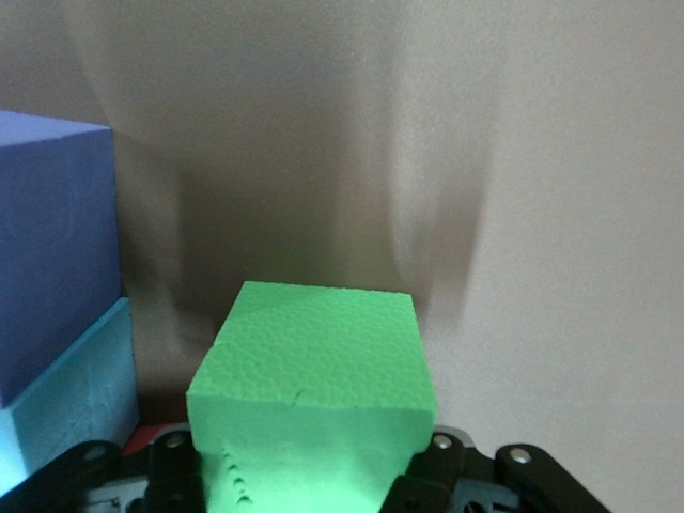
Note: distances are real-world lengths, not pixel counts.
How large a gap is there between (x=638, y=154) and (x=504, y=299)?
0.064m

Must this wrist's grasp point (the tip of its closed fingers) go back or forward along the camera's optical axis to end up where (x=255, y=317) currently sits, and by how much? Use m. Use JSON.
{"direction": "back", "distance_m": 0.038}

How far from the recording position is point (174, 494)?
8.5 centimetres

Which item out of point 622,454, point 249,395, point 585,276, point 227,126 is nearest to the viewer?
point 249,395

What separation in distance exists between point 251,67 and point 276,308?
74mm

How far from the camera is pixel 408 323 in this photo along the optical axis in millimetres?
131

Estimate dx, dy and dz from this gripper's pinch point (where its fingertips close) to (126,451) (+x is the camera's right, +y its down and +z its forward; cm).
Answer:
(-7.7, 1.4, 0.0)

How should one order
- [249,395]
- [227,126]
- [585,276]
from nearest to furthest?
[249,395] → [227,126] → [585,276]

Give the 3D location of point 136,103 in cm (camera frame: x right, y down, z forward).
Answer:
(-6.4, -4.8, 12.6)

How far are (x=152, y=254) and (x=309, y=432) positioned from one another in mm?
86

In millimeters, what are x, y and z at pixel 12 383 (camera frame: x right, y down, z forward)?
(-80, 29, 98)

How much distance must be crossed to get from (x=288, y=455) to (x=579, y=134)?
12.9 cm

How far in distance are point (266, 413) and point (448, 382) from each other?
0.094 meters

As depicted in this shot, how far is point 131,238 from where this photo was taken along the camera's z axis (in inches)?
5.62

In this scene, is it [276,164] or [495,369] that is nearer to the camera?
[276,164]

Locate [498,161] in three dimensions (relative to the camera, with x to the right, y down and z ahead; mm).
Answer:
(50, -32, 134)

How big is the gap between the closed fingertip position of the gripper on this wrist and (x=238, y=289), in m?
0.061

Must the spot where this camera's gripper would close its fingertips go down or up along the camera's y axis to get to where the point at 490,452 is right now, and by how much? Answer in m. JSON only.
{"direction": "down", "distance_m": 0.023}

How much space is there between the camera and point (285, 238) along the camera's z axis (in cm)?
14.3

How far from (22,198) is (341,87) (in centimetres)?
8.8

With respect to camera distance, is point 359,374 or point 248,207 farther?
point 248,207

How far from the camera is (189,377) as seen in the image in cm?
16.6

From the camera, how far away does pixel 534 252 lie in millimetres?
147

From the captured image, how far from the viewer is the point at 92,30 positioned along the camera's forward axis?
0.118 meters

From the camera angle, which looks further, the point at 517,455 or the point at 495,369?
the point at 495,369

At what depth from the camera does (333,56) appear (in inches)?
4.79

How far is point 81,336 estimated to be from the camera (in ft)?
0.415
